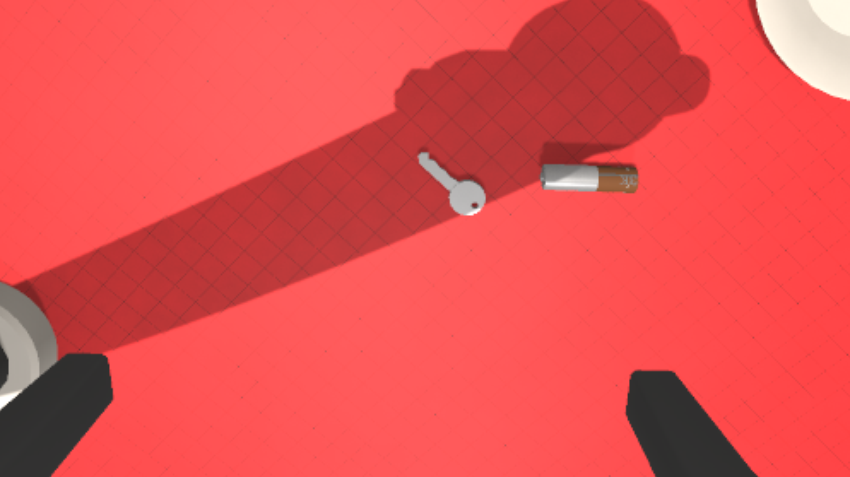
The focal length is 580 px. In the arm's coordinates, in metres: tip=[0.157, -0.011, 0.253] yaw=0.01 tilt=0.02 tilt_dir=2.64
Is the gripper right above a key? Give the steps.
Key: pixel (457, 188)
Spot straight below the gripper: (418, 133)
Gap right in the image ~ 0.023 m
Gap up in the image ~ -0.030 m
Image right, in the arm's axes = (cos(yaw), sin(yaw)) = (cos(0.01), sin(0.01)) = (1.000, 0.010)
Image up, in the arm's axes = (-sin(yaw), cos(yaw)) = (-0.010, 1.000)
Move = gap right * image right + gap up * image up = 0.023 * (1.000, 0.010) + (-0.030) * (-0.010, 1.000) = (0.023, -0.030) m
Goal = tip + move = (0.157, -0.011) + (0.023, -0.030) = (0.180, -0.041) m
Distance to move = sqrt(0.023**2 + (-0.030)**2) = 0.038 m
Lined up (within 0.02 m)? 0.038 >= 0.02, so no
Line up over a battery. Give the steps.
Battery: pixel (589, 178)
Spot straight below the gripper: (418, 133)
Gap right in the image ~ 0.092 m
Gap up in the image ~ -0.019 m
Image right, in the arm's axes = (cos(yaw), sin(yaw)) = (cos(0.01), sin(0.01)) = (1.000, 0.010)
Image up, in the arm's axes = (-sin(yaw), cos(yaw)) = (-0.010, 1.000)
Move = gap right * image right + gap up * image up = 0.092 * (1.000, 0.010) + (-0.019) * (-0.010, 1.000) = (0.092, -0.018) m
Goal = tip + move = (0.157, -0.011) + (0.092, -0.018) = (0.249, -0.029) m
Distance to move = sqrt(0.092**2 + (-0.018)**2) = 0.094 m
Lined up before moving (within 0.02 m)? 0.094 >= 0.02, so no
